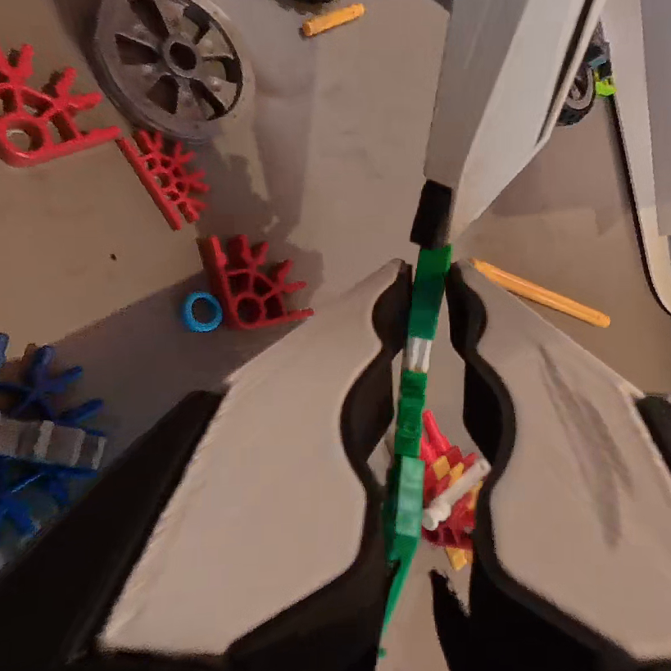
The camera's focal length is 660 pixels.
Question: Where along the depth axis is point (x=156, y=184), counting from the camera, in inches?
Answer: around 6.3 in

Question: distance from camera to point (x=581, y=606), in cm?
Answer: around 6.4 cm

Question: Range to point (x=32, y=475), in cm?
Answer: around 13.3 cm

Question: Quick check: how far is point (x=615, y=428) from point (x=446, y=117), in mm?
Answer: around 54 mm

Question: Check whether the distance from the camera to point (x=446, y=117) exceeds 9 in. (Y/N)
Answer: N

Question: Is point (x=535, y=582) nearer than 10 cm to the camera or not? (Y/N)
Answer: Y

